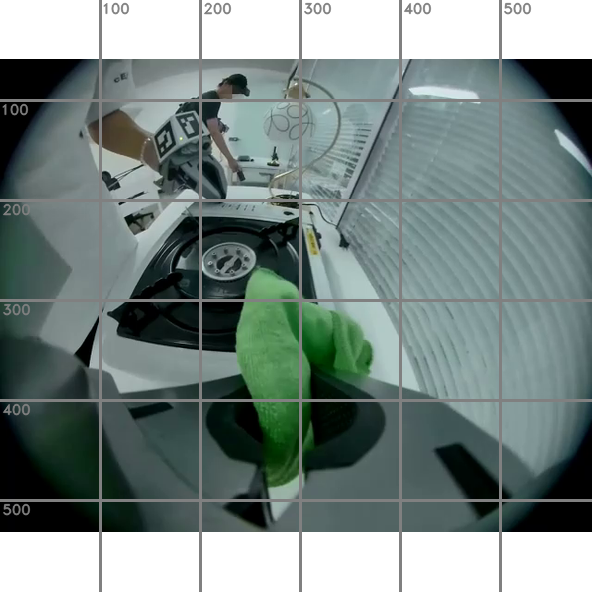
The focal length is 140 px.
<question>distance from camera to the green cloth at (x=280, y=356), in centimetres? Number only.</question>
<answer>7.7</answer>
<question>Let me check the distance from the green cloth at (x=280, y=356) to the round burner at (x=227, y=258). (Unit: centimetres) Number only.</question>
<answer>14.6</answer>
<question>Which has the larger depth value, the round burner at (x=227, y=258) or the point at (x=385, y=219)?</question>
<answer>point at (x=385, y=219)</answer>
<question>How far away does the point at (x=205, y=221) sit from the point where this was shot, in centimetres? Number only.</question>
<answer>19.1</answer>
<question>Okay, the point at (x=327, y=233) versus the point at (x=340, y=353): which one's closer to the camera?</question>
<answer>point at (x=340, y=353)</answer>
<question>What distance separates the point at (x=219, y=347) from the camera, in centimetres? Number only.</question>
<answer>10.3</answer>
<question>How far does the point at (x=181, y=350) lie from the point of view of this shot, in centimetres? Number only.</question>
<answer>9.3</answer>
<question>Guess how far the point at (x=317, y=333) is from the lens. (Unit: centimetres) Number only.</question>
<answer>10.3</answer>
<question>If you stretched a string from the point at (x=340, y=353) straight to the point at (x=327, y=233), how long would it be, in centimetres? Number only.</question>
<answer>39.8</answer>
